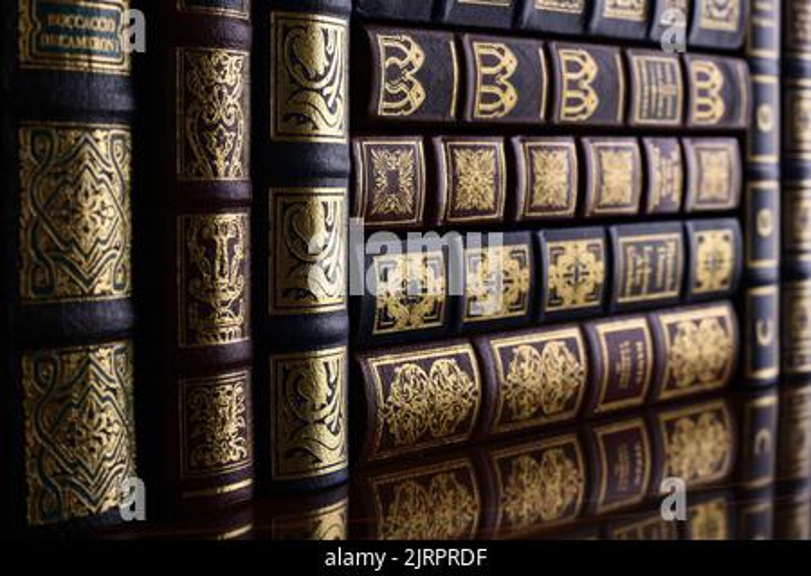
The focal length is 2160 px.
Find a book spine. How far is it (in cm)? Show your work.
Pixel: (543, 83)
Edge pixels: (363, 69), (748, 94)
Span in the image = sqrt((748 - 363)^2 + (94 - 69)^2) = 386 px
Actual span: about 17.0 cm
Distance from the camera = focal length * actual span / span in the image = 2160 * 17.0 / 386 = 95.1 cm
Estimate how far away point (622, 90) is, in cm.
99.7
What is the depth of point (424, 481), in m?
0.90
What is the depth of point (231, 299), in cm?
84.2
